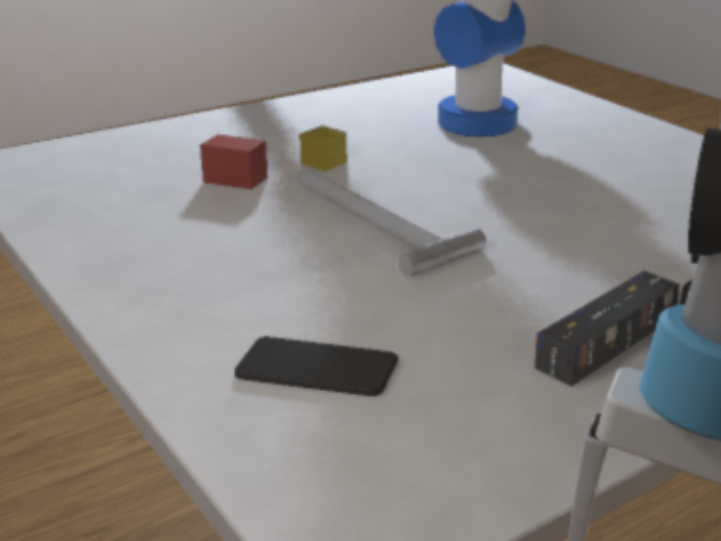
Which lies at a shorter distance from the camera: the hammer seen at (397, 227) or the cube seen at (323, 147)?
hammer

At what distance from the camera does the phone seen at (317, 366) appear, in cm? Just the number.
97

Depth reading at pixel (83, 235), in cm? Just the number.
126

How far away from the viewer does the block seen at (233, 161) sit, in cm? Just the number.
136

